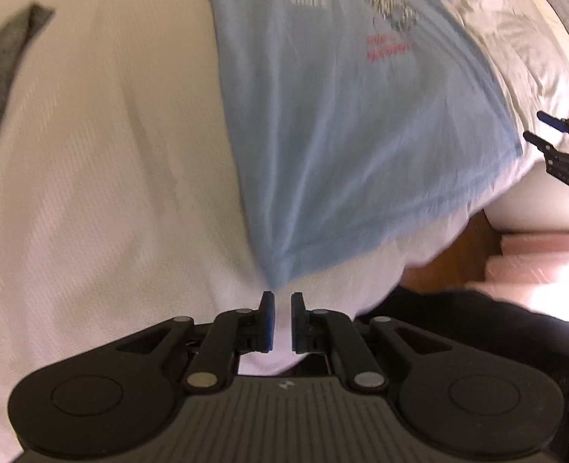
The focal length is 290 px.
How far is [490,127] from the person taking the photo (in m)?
0.32

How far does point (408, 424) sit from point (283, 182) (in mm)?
170

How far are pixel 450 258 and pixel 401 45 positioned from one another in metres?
1.11

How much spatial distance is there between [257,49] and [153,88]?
0.09m

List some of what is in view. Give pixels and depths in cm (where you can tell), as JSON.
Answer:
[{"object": "bed cover", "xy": [101, 177], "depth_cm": 16.0}, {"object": "wooden floor", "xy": [455, 246]}, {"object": "T-shirt", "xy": [349, 138], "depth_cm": 22.1}]

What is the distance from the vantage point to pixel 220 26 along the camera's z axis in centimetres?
19.1

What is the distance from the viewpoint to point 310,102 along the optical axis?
209 mm

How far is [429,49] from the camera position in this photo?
0.28 meters

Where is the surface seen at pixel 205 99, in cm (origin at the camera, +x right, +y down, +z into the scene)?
(-5.8, -9.7, 18.9)

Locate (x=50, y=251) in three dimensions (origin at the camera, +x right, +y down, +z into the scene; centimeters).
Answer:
(-15.5, 1.3, 14.1)

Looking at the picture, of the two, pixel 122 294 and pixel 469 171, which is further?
pixel 469 171

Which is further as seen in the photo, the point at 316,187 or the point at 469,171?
the point at 469,171

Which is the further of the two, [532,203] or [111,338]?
[532,203]

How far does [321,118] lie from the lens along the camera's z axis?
21.1cm

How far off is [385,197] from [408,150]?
0.194 feet

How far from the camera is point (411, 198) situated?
0.24 m

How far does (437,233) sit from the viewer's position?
26.3 cm

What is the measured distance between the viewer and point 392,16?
0.892ft
